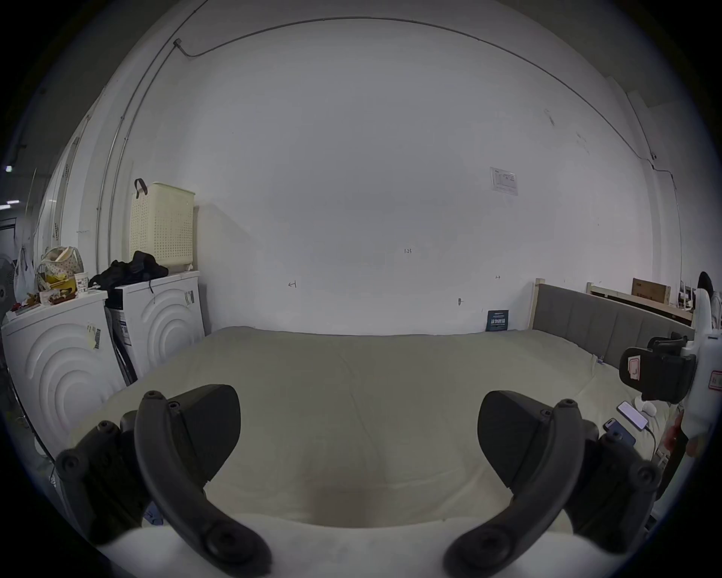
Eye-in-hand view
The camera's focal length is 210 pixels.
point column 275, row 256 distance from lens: 45.5 in.
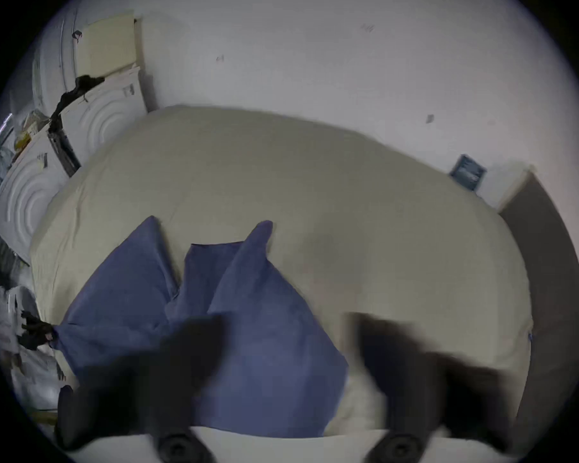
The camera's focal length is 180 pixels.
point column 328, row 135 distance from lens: 23.6 in.
